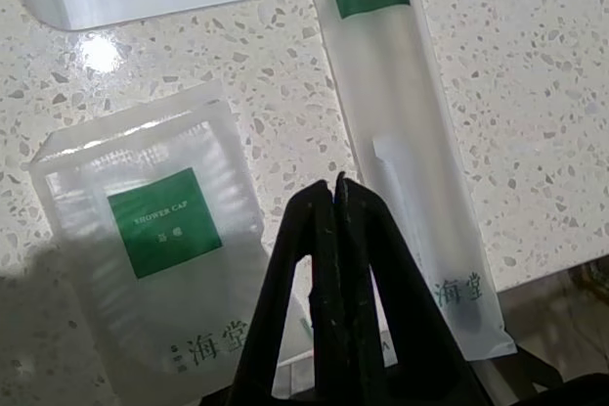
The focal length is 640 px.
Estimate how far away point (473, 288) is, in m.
0.220
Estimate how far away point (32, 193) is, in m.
0.204
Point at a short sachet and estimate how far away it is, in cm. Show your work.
Pixel: (153, 228)
Edge pixels: (75, 287), (261, 215)
Span in the image = sqrt((261 - 75)**2 + (287 - 215)**2) = 199 px
True span ~ 6.3 cm
Depth = focal length * true span / span in the image = 640 * 6.3 / 199 = 20.3 cm
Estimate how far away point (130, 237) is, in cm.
20.1
